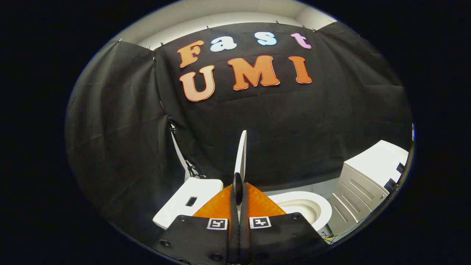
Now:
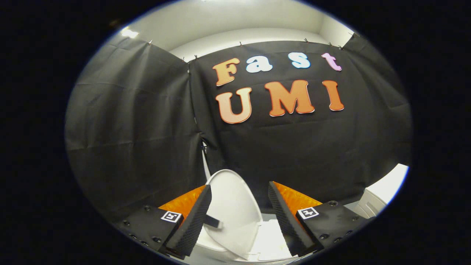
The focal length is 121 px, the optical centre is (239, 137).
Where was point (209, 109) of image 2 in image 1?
[175, 91]
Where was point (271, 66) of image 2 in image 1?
[235, 44]
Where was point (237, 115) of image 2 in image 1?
[201, 92]
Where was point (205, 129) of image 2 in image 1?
[171, 111]
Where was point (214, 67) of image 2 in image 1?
[178, 51]
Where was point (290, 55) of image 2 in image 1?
[256, 34]
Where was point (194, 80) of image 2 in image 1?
[159, 65]
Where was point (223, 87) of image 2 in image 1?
[187, 68]
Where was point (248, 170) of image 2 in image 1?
[219, 147]
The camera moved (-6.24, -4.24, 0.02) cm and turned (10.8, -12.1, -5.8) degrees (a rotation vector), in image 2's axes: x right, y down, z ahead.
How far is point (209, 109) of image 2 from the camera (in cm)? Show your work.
Match in image 1: (175, 91)
Lens distortion: too large to triangulate
Depth by eye ~ 113.0 cm
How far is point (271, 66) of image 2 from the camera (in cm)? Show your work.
Match in image 1: (235, 44)
Lens distortion: too large to triangulate
Depth by eye ~ 88.8 cm
